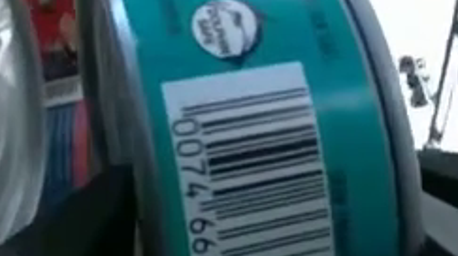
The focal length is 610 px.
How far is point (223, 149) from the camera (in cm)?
7.3
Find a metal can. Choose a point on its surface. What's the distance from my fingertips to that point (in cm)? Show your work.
Where the fingertips would meet: pixel (242, 189), depth ≈ 11.0 cm
Metal can: pixel (242, 78), depth ≈ 7.6 cm
Ahead = object depth - fingertip depth = 7.6 - 11.0 = -3.4 cm
Right of the fingertips ≈ -0.3 cm
Down from the fingertips ≈ -2.0 cm
Total distance = sqrt(ahead^2 + right^2 + down^2) = sqrt((-3.4)^2 + (-0.3)^2 + (-2.0)^2) = 4.0 cm
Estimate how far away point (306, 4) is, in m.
0.080
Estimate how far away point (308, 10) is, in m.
0.080
